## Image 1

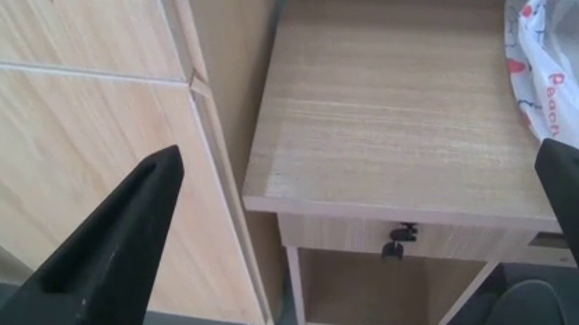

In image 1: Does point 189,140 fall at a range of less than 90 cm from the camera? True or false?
True
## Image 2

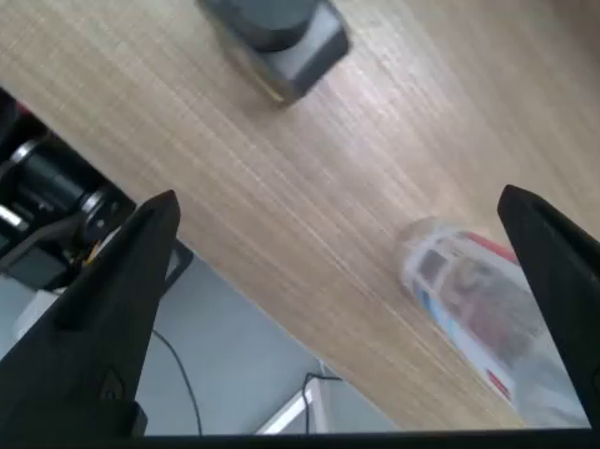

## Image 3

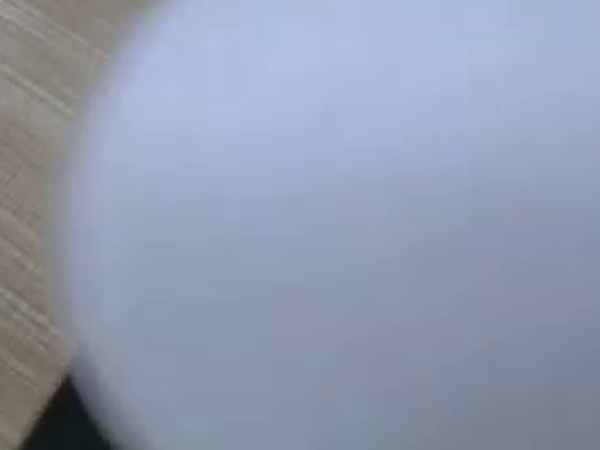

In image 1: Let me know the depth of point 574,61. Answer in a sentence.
It's 55.2 cm away.
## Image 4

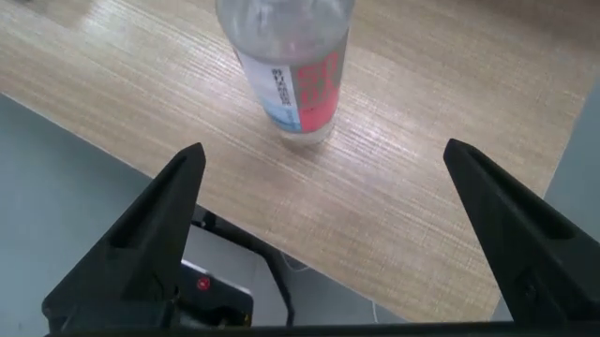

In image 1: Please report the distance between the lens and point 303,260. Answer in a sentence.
The depth is 69.8 cm.
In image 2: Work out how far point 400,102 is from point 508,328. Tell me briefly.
Straight line: 16.3 cm.
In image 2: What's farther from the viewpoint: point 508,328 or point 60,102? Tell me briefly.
point 60,102
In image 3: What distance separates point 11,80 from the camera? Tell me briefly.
Somewhere near 27.7 cm.
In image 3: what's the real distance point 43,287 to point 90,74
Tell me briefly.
~9.0 cm
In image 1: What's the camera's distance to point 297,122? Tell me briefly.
Roughly 50.8 cm from the viewpoint.
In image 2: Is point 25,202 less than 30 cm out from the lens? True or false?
False
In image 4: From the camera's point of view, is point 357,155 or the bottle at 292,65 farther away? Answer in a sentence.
It's point 357,155.
